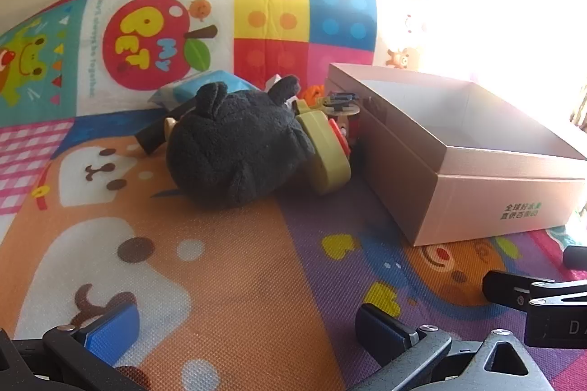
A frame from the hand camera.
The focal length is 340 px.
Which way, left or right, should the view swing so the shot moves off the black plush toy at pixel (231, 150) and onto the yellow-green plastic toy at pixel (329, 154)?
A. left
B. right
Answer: B
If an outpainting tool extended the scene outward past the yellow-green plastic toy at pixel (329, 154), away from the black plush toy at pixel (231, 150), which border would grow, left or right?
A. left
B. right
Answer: B
